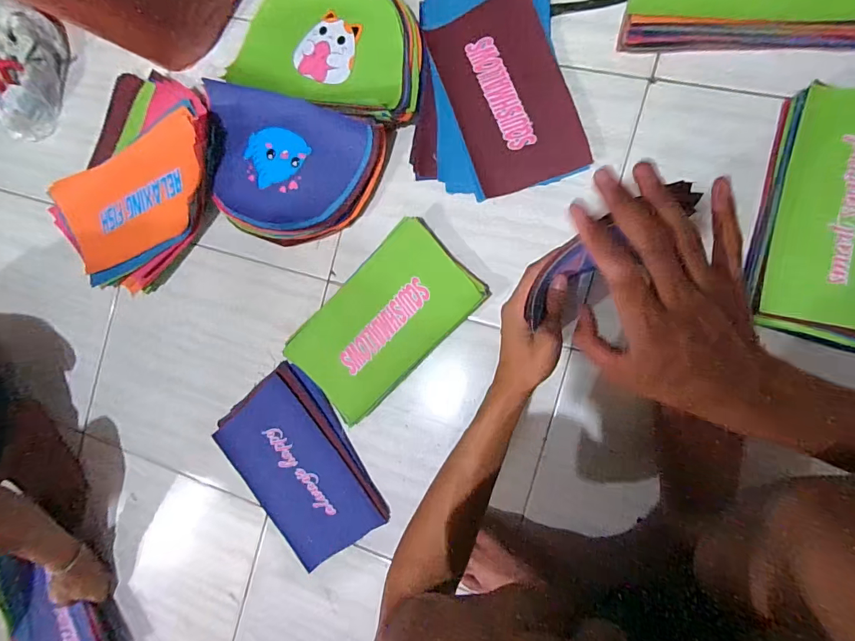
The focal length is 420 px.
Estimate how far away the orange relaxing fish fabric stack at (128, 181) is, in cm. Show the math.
Edges: (130, 74), (130, 292)
True span: about 37.7 cm
Span in the image = 292 - 74 = 218 px
Distance = focal length * true span / span in the image = 420 * 37.7 / 218 = 72.6 cm
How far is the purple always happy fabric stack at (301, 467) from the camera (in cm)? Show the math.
Edges: (251, 390), (358, 541)
True span: about 30.5 cm
Span in the image = sqrt((358 - 251)^2 + (541 - 390)^2) = 185 px
Distance = focal length * true span / span in the image = 420 * 30.5 / 185 = 69.2 cm
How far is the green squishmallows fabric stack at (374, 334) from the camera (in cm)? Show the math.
Edges: (315, 383), (449, 252)
True span: about 29.0 cm
Span in the image = sqrt((449 - 315)^2 + (383 - 252)^2) = 187 px
Distance = focal length * true span / span in the image = 420 * 29.0 / 187 = 65.1 cm
